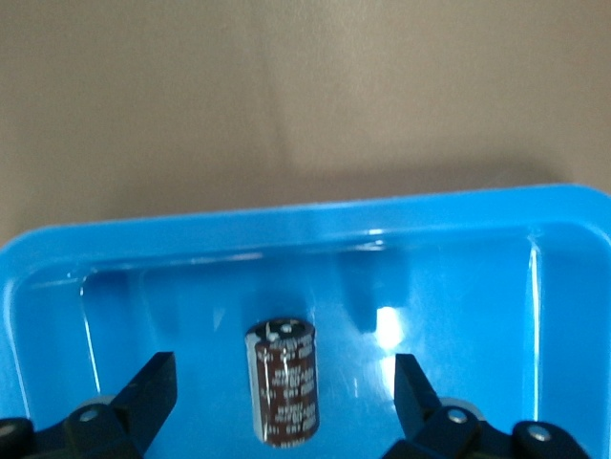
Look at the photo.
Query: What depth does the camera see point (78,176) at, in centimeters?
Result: 16.6
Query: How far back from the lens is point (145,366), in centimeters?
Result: 13.4
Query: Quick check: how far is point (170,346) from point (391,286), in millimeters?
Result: 109
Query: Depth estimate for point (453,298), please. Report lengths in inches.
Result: 6.9
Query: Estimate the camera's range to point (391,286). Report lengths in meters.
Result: 0.173
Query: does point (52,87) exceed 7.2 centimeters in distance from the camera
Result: Yes
